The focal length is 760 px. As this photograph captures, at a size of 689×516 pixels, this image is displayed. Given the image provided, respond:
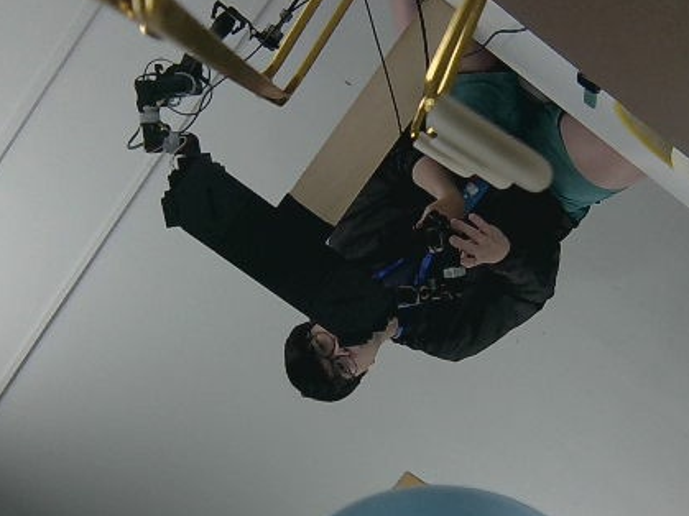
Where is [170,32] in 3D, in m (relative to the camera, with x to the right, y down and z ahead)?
(-0.033, -0.043, 0.150)

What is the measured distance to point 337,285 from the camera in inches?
50.73

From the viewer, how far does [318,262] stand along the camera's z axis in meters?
1.283

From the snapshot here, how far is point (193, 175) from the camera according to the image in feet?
4.146

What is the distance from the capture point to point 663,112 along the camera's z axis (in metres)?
0.594

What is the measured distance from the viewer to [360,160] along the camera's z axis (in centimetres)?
125.5

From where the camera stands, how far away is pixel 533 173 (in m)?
0.191

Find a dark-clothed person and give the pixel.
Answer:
[402,286]

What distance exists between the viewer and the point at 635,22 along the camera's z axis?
47.4cm

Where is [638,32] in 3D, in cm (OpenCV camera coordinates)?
(18.8, -14.5, 48.5)

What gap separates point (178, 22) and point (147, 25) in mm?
11

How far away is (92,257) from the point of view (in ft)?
8.393

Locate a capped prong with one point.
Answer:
(484, 152)

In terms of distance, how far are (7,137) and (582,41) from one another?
232.3 cm
